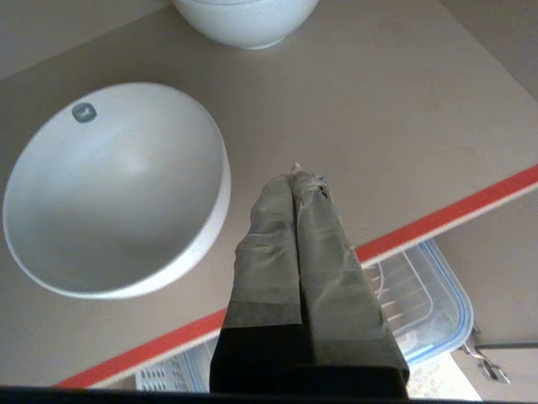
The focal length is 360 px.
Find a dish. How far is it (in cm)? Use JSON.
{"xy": [115, 190], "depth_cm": 22.1}
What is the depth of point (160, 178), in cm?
22.2
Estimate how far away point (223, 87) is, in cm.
27.1
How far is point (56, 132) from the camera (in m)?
0.21
